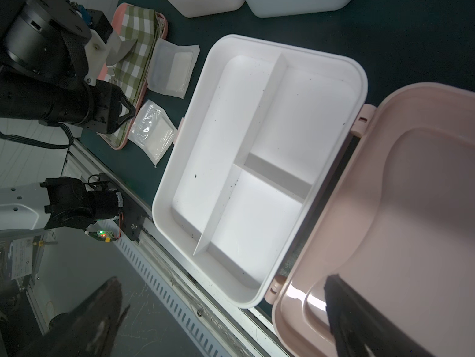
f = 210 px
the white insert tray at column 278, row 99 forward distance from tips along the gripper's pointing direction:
6.1 in
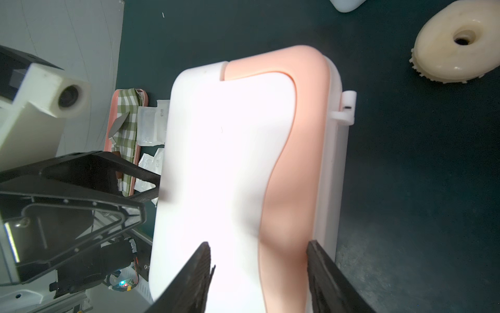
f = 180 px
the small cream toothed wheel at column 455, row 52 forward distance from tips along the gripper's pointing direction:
4.9 in
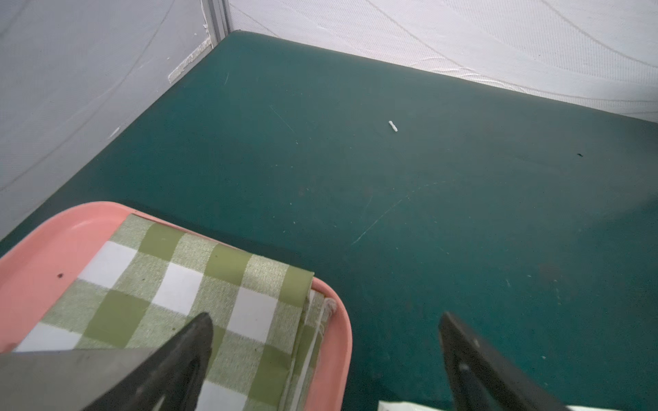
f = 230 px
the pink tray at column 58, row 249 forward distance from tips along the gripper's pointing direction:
2.6 in
